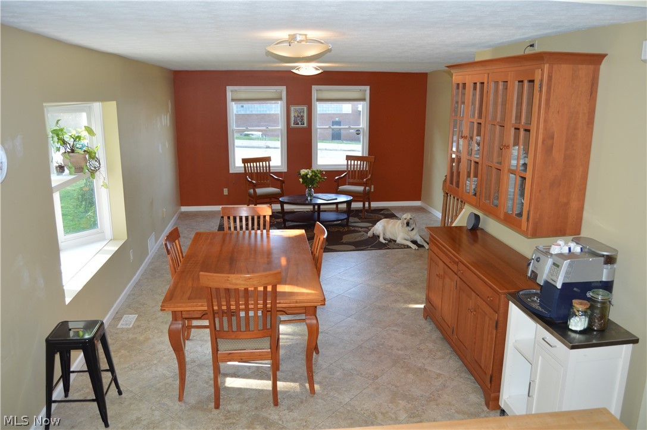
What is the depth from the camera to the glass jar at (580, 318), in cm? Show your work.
Edges: (581, 299), (576, 332)
Real size parallel to the image plane ≈ 17.8 cm
Apparent size = sqrt((581 - 576)^2 + (332 - 299)^2) = 33 px
Focal length ≈ 490 px
Distance from the camera = focal length * real size / apparent size = 490 * 17.8 / 33 = 264.3 cm
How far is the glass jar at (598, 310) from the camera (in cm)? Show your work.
Edges: (599, 288), (599, 331)
Real size parallel to the image plane ≈ 22.9 cm
Apparent size = 331 - 288 = 43 px
Distance from the camera = focal length * real size / apparent size = 490 * 22.9 / 43 = 261.0 cm
